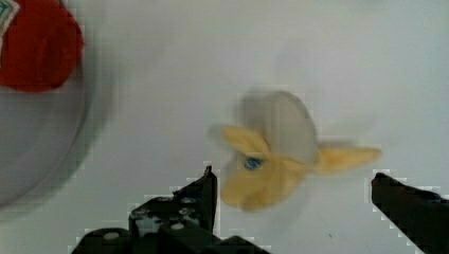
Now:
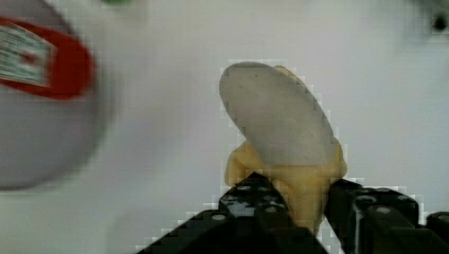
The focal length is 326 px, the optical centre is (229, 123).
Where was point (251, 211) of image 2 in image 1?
on the gripper
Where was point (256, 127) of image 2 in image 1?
moved
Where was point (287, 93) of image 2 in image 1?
moved
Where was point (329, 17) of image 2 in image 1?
out of view
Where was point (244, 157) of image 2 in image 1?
moved
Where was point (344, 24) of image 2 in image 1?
out of view
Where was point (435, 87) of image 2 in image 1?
out of view
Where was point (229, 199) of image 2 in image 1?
on the gripper
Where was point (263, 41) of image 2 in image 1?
out of view
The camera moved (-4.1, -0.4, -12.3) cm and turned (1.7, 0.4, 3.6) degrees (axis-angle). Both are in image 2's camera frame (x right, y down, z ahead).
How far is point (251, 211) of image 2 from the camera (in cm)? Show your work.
Same point in image 1: it moves with the camera, so can't triangulate
Depth ≈ 11.5 cm
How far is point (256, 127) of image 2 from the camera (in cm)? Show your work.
Same point in image 1: it moved, so can't triangulate
Depth ≈ 15.6 cm
